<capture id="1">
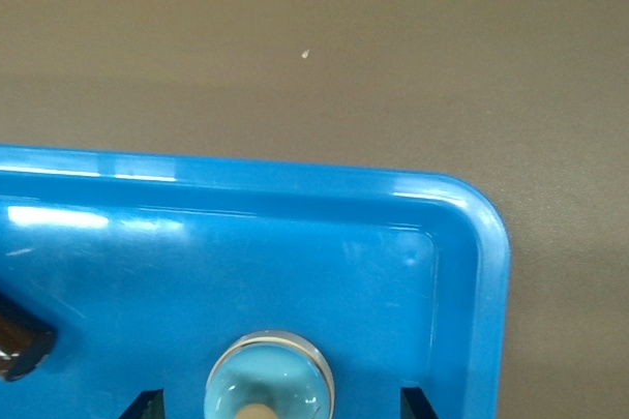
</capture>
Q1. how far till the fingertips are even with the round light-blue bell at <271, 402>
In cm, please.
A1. 0.7 cm in the pointing direction.

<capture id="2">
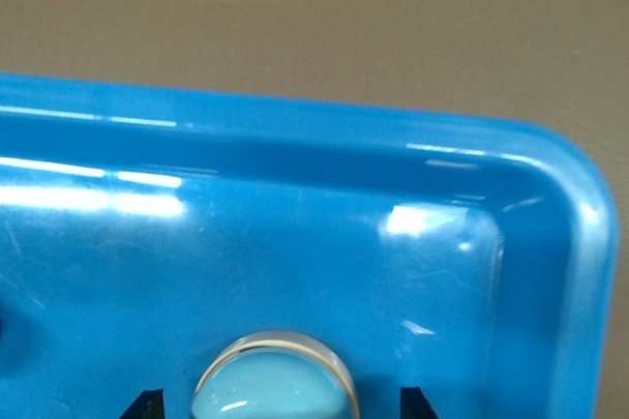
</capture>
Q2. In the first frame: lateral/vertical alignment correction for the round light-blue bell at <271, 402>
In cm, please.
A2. Just 0.5 cm left and 0.7 cm down.

